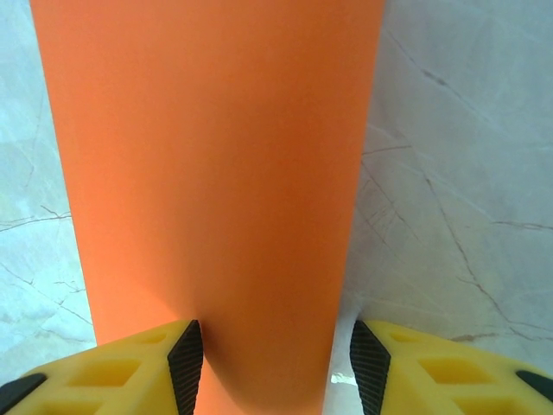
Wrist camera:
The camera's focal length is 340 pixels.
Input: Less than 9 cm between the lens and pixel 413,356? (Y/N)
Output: Y
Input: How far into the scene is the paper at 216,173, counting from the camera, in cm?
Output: 8.5 cm
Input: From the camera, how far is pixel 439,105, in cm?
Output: 6.7 cm
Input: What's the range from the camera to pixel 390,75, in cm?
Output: 6.8 cm
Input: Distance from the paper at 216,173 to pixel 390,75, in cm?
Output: 4.5 cm
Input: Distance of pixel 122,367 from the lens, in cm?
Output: 7.0 cm
